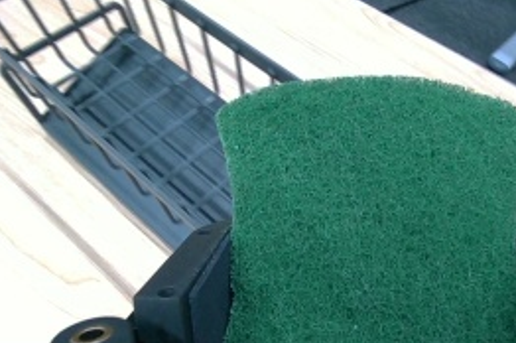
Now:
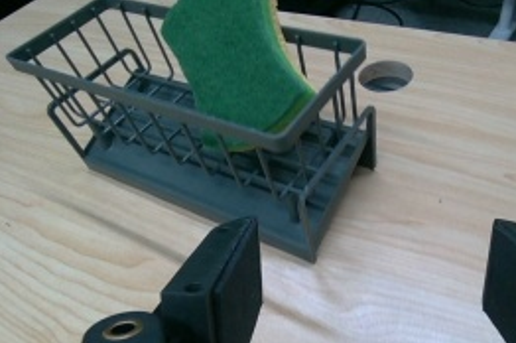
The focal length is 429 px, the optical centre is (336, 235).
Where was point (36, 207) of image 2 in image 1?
out of view
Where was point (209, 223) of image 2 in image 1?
[169, 252]
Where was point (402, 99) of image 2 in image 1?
hidden
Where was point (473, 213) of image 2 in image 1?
hidden
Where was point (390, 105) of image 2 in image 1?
hidden
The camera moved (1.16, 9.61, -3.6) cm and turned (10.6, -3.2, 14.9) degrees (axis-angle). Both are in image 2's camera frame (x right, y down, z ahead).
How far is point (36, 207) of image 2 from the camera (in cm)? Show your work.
In image 1: out of view, so can't triangulate
Depth by eye ≈ 34.3 cm
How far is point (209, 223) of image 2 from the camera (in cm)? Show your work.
In image 1: (169, 252)
Lens distortion: small
With the camera's turn undone = (169, 252) rotated by (-10.6, 3.2, -14.9) degrees = (211, 371)
Shift in y = 371 − 223 = 148 px
Pixels from centre = 371 − 235 = 136 px
Depth = (focal length × move down − pixels from centre × move ahead) ÷ shift = (429 × 9.61 − 136 × (-3.6)) ÷ 148 = (4122.69 − (-489.6)) ÷ 148 = 4612.29 ÷ 148 = 31.2 cm
